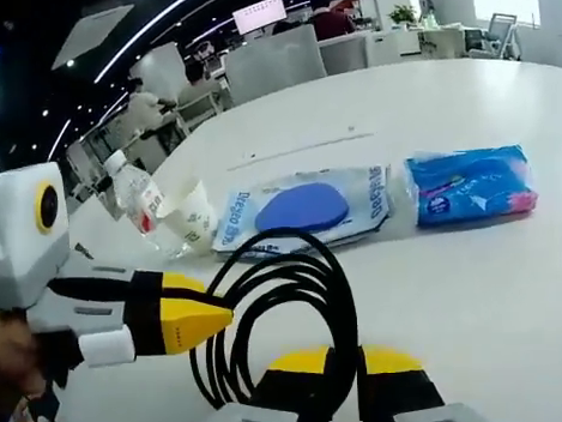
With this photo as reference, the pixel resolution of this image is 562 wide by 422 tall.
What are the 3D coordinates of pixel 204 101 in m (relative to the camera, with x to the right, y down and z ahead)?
(-0.937, -1.254, 2.647)

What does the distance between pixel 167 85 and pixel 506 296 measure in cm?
573.0

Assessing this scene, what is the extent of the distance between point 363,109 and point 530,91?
46.4 centimetres

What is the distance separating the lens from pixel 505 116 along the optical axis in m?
0.30

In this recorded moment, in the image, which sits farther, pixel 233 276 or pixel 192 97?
pixel 192 97

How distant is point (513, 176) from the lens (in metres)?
0.17

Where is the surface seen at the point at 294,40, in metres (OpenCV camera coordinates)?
(0.012, -0.774, 0.960)

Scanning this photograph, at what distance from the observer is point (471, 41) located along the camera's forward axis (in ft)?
5.30

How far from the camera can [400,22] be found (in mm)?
2226

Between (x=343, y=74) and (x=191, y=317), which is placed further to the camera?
(x=343, y=74)

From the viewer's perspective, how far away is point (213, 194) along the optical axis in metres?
0.46

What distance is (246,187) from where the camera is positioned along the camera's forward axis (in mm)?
429

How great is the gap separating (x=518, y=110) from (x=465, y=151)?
0.32 metres

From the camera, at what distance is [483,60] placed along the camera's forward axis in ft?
2.06

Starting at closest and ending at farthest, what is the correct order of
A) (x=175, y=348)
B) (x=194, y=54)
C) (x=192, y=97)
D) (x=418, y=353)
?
(x=175, y=348), (x=418, y=353), (x=192, y=97), (x=194, y=54)

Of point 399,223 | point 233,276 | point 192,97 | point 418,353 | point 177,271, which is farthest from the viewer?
point 192,97

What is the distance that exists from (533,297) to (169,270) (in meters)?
0.44

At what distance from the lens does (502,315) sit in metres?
0.12

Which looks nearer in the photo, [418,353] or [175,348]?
[175,348]

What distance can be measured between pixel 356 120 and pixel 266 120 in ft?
1.01

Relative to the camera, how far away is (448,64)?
2.132ft

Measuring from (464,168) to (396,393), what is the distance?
0.23 meters

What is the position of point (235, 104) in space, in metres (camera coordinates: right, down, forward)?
(-0.246, -0.523, 1.172)
